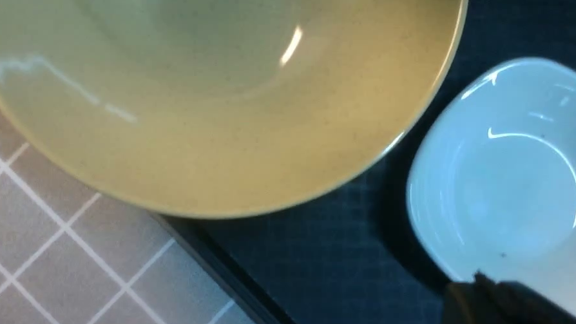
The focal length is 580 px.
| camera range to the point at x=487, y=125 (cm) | 32.0 |
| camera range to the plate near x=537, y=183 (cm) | 32.9 |
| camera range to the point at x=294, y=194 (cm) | 24.5 |
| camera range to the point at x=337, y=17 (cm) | 30.1 |
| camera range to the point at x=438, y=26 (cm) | 25.7 |
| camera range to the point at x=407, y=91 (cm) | 25.8 |
